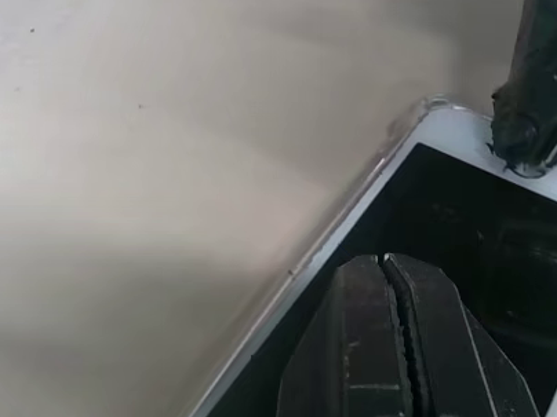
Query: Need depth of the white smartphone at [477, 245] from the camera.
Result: The white smartphone at [477, 245] sits about 110mm away.
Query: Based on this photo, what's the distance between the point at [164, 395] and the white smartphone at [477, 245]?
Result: I'd say 69mm.
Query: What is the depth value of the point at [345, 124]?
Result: 132mm from the camera.
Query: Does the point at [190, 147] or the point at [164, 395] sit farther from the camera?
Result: The point at [190, 147] is further.
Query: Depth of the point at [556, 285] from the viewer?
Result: Roughly 105mm from the viewpoint.
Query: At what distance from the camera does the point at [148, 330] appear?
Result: It's about 105mm away.
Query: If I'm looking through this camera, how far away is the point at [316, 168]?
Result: It's roughly 126mm from the lens.
